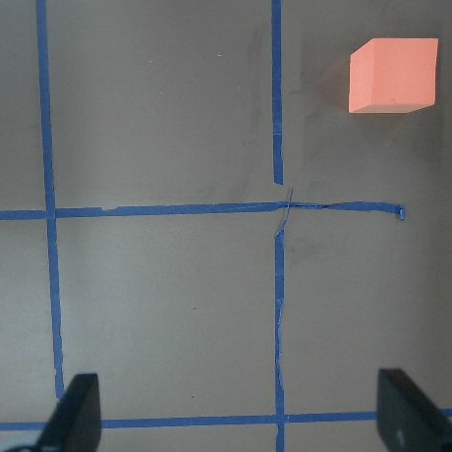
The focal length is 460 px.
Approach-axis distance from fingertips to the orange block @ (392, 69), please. 275 millimeters ahead.
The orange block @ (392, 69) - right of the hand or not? Yes.
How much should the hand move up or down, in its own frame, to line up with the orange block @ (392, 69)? It's 166 millimeters up.
